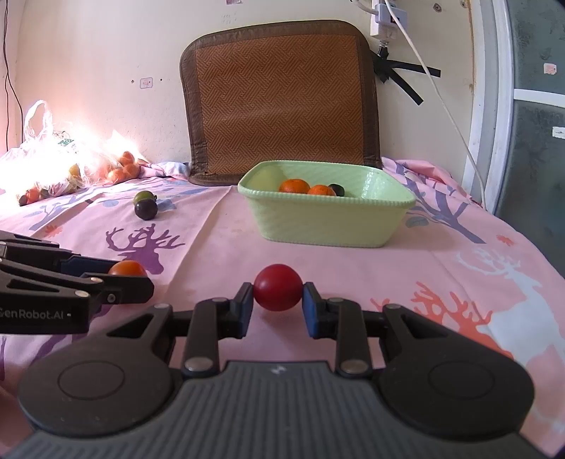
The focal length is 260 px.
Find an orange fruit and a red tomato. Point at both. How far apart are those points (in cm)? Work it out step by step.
Orange fruit: at (322, 188), depth ≈ 27.9 cm
Red tomato: at (277, 287), depth ≈ 13.5 cm
Offset in the image plane ≈ 8.8 cm
Depth offset = 27.9 − 13.5 = 14.4 cm
Straight-line distance = √(offset in the image plane² + depth offset²) = √(8.8² + 14.4²) = 16.9 cm
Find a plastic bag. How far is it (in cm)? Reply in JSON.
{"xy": [63, 174], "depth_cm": 42.0}
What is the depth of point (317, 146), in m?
0.50
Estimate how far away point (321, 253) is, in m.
0.24
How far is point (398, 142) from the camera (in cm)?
50.8
